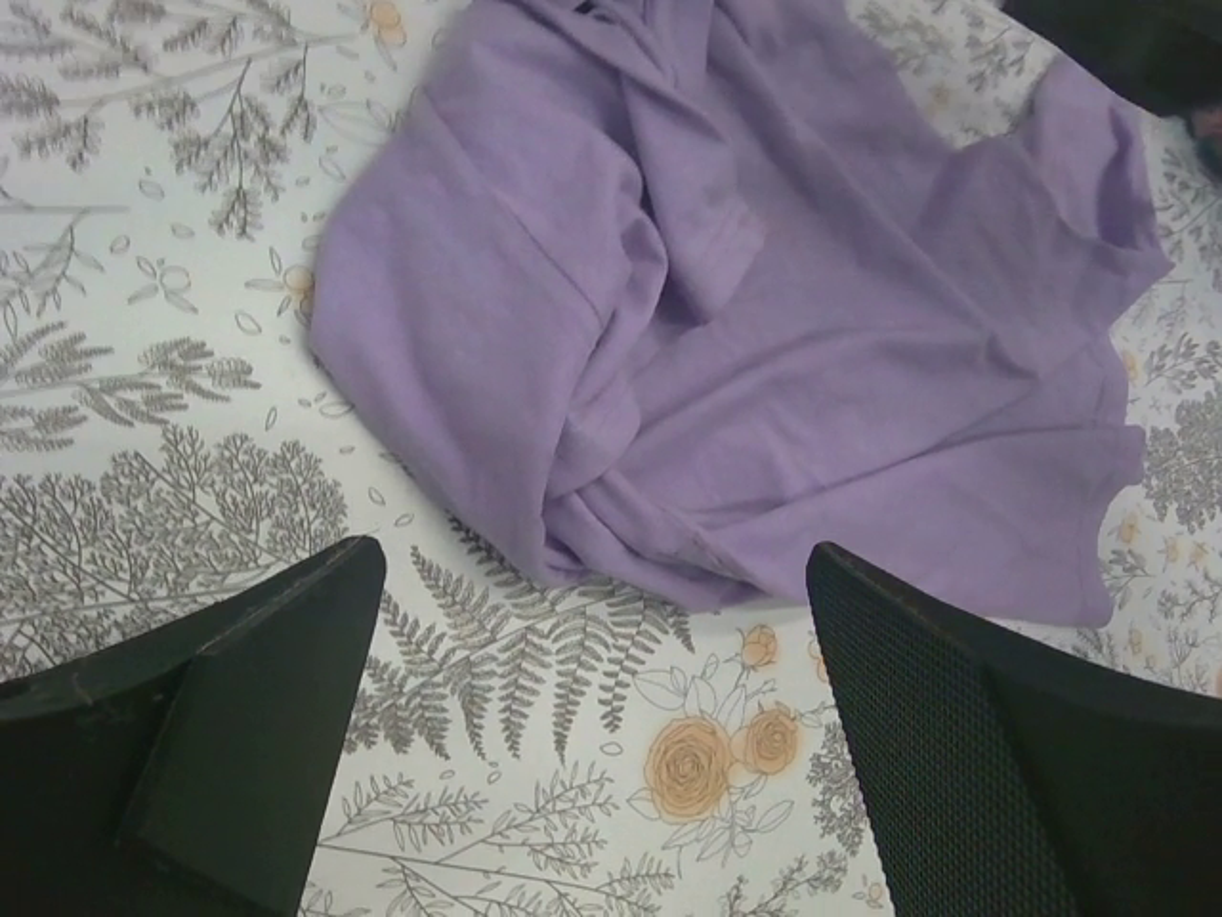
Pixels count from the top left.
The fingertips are 124 millimetres off the work surface.
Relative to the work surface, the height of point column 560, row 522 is 29 millimetres.
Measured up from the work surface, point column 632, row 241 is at 39 millimetres.
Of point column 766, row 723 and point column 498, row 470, point column 766, row 723 is lower.
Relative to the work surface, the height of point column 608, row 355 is 46 millimetres.
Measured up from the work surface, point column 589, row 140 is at 44 millimetres.
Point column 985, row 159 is 19 millimetres above the work surface.
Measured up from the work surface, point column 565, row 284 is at 50 millimetres.
